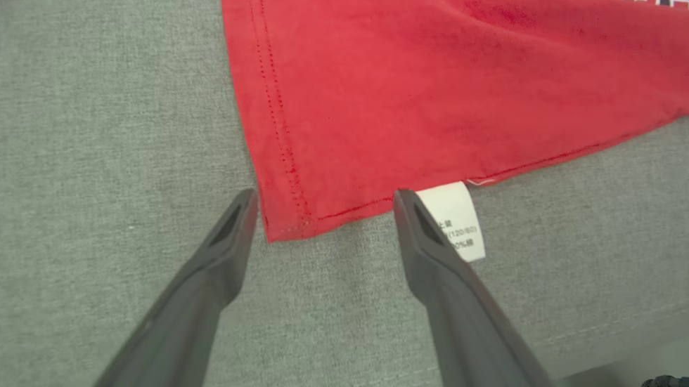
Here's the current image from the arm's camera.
closer: the white care label at <456, 218> or the spot at <548, 220>: the white care label at <456, 218>
the spot at <112, 126> camera depth: 4.8 inches
the spot at <662, 53> distance to camera: 7.0 inches
the white care label at <456, 218> to the spot at <126, 156> dist: 4.9 inches
the spot at <279, 100> distance from the spot at <662, 53>: 8.0 inches
measured depth of the spot at <213, 205>: 4.9 inches
